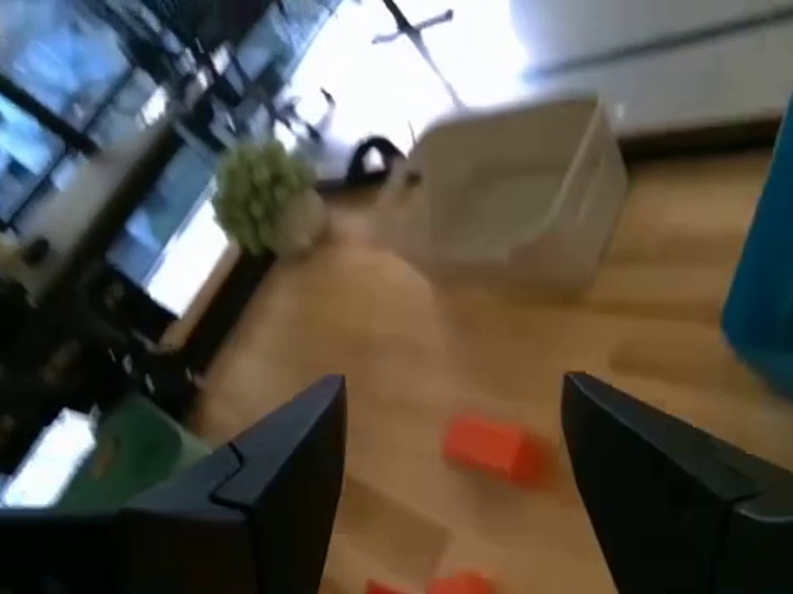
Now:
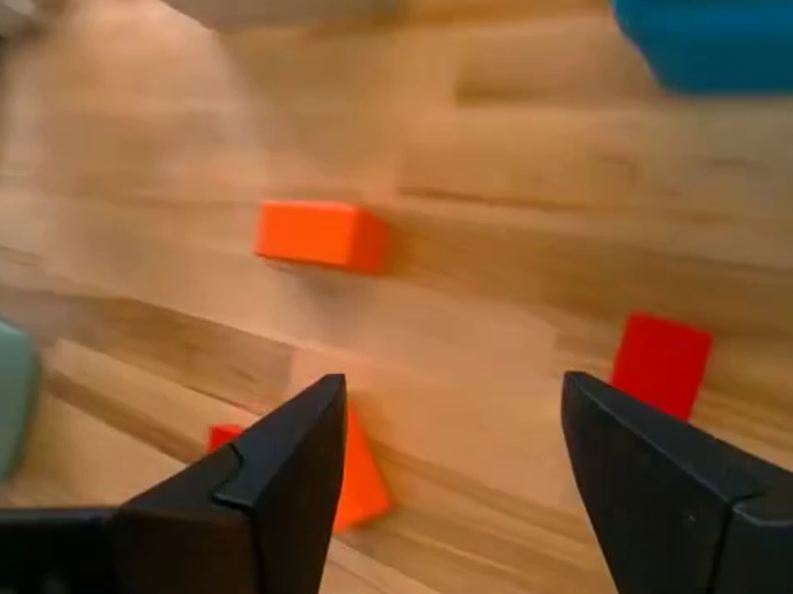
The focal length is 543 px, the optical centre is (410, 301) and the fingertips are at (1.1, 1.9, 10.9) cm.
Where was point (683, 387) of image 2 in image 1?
out of view
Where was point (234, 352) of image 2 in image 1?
[400, 525]
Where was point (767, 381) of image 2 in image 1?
out of view
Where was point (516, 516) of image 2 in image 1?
out of view
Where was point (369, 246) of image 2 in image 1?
[529, 462]
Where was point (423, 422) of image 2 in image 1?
out of view
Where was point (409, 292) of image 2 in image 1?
[553, 507]
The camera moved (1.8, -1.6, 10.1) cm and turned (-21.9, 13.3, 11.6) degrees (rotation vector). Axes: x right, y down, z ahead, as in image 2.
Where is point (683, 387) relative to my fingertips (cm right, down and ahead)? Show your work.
Match in image 1: out of view, so can't triangulate
Depth by eye: about 20.4 cm
Right of the camera = (x - centre x) * depth / focal length = (683 - 410) * 20.4 / 543 = 10.3 cm
Down from the camera = (y - centre y) * depth / focal length = (387 - 301) * 20.4 / 543 = 3.2 cm
From the fingertips = (right, down, depth) - fingertips = (10.3, 3.2, 20.4) - (1.1, 1.9, 10.9) = (9.2, 1.3, 9.5) cm
Would the fingertips close on that exact spot? no
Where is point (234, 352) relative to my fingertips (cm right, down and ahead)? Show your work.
Match in image 1: (400, 525)
Lens distortion: small
Without the rotation = (400, 525) rotated by (21.9, -13.3, -11.6) degrees = (299, 319)
Shift in x = 299 - 234 = 65 px
Pixels from centre = 299 - 410 = -111 px
Depth = (focal length * move right - pixels from centre * move ahead) / shift = (543 * 1.8 - (-111) * 10.1) / 65 = (977.4 - (-1121.1)) / 65 = 2098.5 / 65 = 32.3 cm
Right of the camera = (x - centre x) * depth / focal length = (234 - 410) * 32.3 / 543 = -10.5 cm
Down from the camera = (y - centre y) * depth / focal length = (352 - 301) * 32.3 / 543 = 3.0 cm
From the fingertips = (right, down, depth) - fingertips = (-10.5, 3.0, 32.3) - (1.1, 1.9, 10.9) = (-11.6, 1.1, 21.4) cm
Would the fingertips close on that exact spot? no
